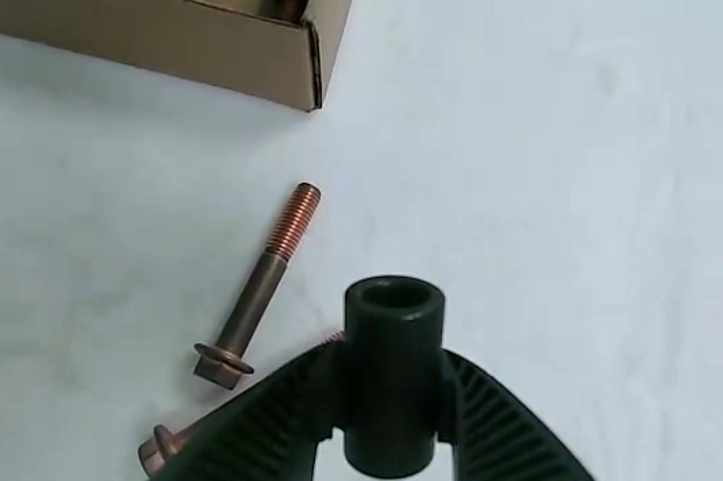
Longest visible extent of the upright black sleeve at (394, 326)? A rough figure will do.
4 cm
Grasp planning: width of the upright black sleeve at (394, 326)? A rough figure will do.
2 cm
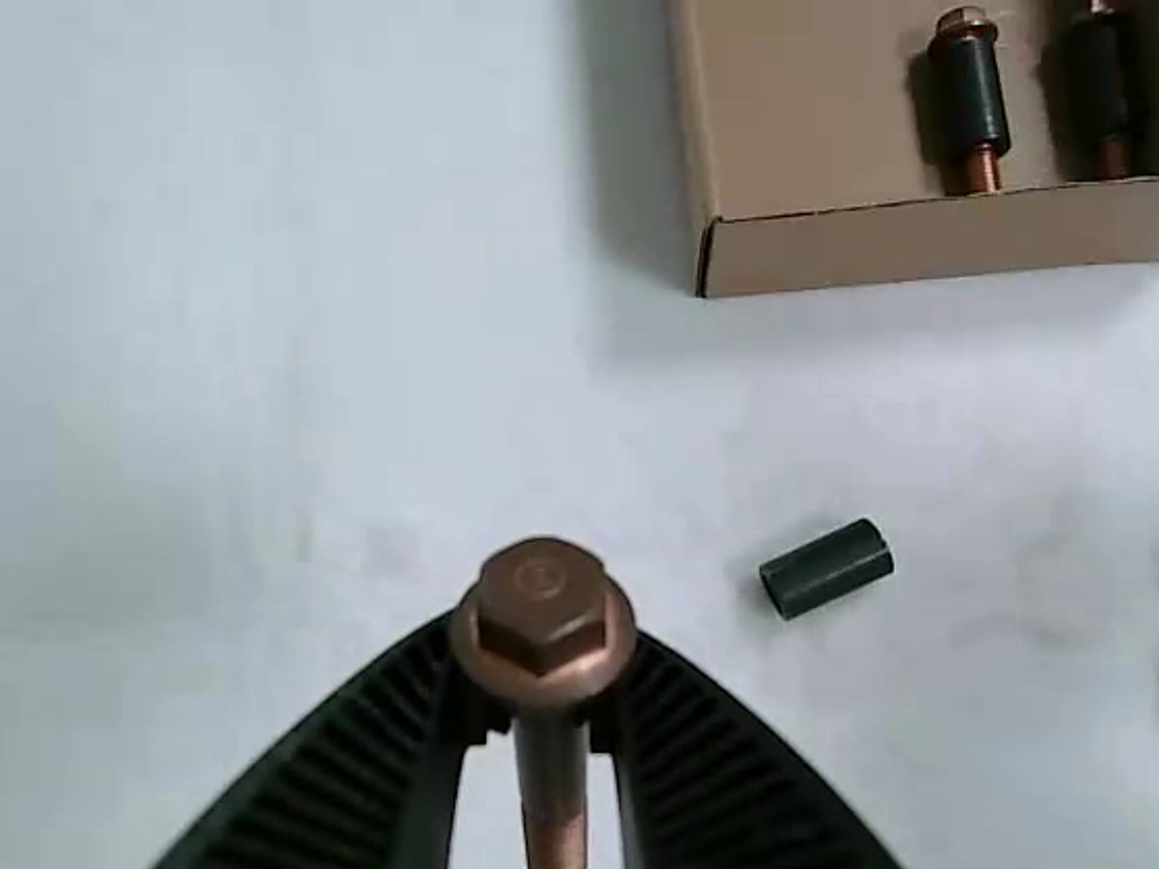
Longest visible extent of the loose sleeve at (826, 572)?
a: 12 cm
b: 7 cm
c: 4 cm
c
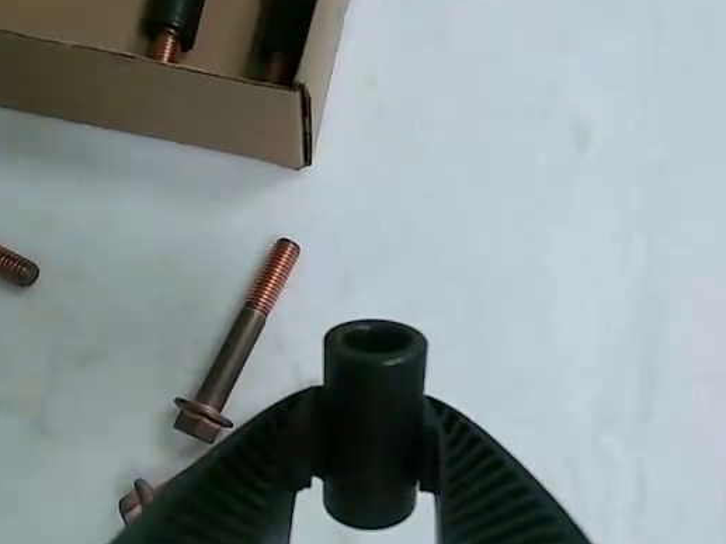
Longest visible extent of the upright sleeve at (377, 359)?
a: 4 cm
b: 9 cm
a
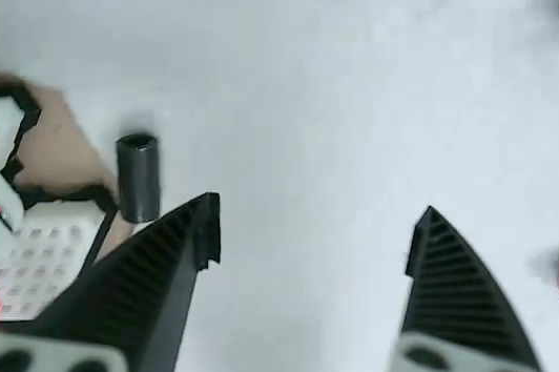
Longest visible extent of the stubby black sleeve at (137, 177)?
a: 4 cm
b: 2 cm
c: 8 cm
a
